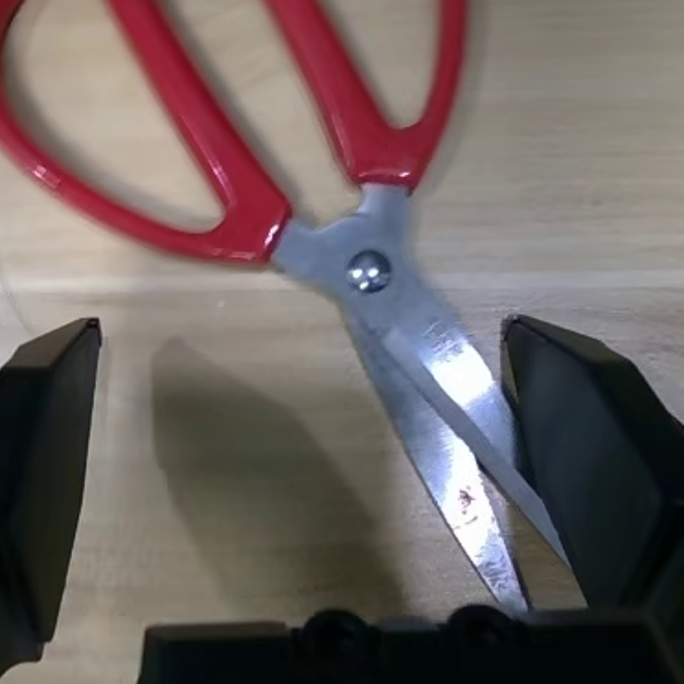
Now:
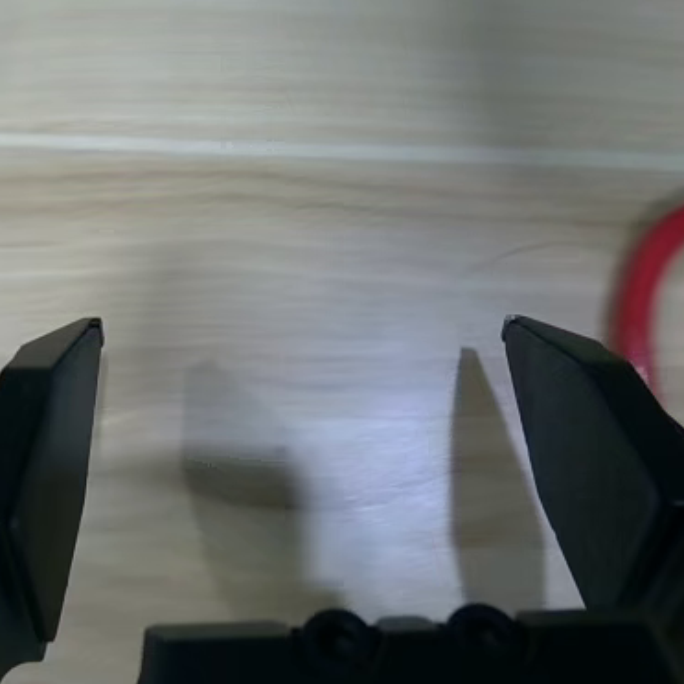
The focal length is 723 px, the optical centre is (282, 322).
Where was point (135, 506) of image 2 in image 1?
hidden
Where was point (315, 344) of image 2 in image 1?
hidden
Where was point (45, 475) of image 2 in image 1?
on the gripper
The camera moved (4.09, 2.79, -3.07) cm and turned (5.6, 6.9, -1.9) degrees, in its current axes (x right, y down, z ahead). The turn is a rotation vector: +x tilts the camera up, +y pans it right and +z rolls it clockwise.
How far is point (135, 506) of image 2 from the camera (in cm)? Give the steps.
Match in image 1: hidden, so can't triangulate
Estimated depth ≈ 14.4 cm
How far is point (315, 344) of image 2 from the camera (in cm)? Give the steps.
Match in image 1: hidden, so can't triangulate
Estimated depth ≈ 15.0 cm
